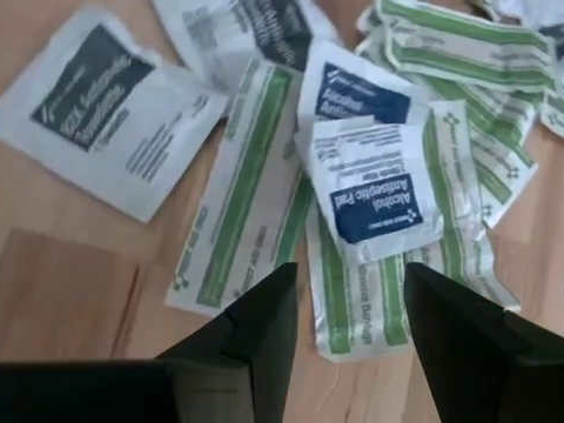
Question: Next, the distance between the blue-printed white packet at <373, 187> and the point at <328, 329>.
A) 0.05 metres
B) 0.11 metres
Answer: A

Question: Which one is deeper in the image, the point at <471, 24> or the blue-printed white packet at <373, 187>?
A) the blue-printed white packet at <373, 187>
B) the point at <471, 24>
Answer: B

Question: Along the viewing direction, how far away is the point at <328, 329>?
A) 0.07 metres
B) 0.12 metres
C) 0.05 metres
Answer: B

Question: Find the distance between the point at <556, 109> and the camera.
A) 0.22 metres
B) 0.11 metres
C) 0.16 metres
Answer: C

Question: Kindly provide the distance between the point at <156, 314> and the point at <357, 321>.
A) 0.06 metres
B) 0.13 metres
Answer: A

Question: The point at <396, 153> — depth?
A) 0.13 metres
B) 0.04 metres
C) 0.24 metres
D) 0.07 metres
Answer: A

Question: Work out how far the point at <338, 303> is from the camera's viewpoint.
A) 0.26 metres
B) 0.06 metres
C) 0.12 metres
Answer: C

